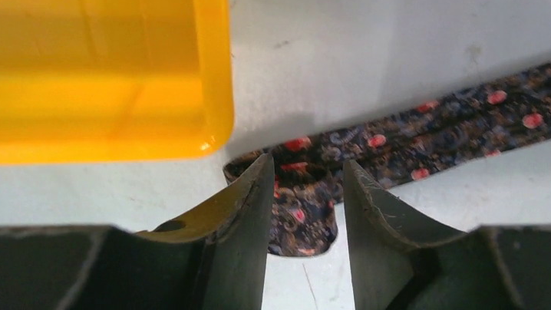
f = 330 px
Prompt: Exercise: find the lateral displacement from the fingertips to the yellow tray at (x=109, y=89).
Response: 10.5 cm to the left.

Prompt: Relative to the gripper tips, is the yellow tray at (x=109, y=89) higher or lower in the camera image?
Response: Higher.

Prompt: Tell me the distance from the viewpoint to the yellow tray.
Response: 17.5 cm.

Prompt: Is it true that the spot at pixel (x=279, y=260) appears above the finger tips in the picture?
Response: No.

